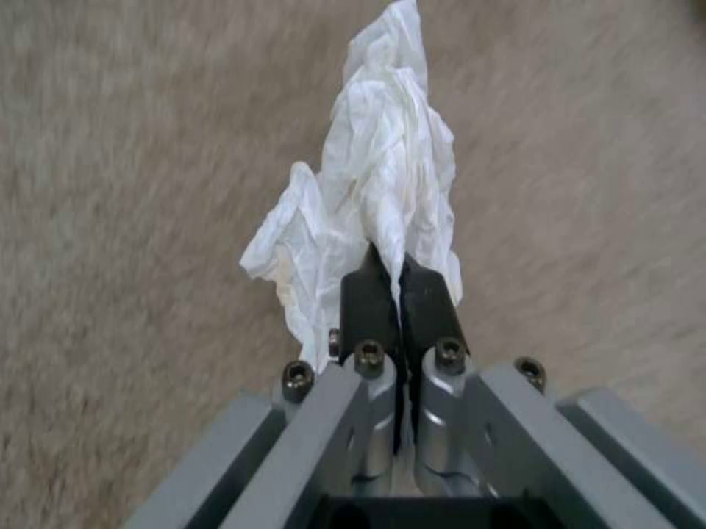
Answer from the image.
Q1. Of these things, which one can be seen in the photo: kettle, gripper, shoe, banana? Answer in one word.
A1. Gripper

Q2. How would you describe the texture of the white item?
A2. Crumpled and wrinkled

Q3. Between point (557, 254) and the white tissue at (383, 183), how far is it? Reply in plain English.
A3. Around 3.7 inches.

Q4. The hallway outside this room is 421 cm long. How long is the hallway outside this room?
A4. The hallway outside this room is 421 cm long.

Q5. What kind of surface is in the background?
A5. Beige carpet

